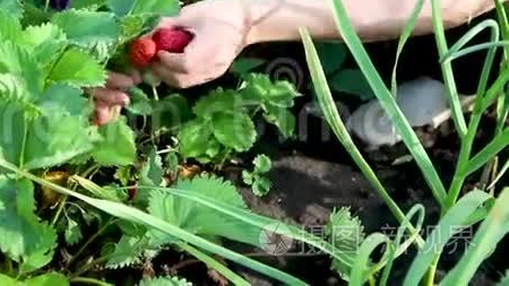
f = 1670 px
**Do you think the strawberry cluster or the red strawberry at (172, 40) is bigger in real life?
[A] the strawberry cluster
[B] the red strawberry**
[A]

